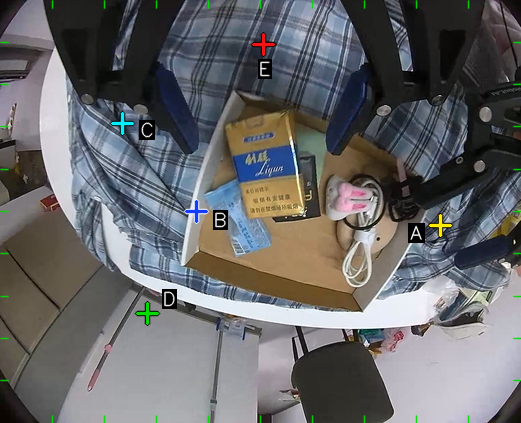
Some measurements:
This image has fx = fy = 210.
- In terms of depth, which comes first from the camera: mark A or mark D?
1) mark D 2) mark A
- 2)
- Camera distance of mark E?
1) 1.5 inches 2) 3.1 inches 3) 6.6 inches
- 3)
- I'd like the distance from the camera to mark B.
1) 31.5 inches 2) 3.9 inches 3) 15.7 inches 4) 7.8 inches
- 4)
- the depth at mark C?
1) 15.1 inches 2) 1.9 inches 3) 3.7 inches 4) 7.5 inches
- 4)
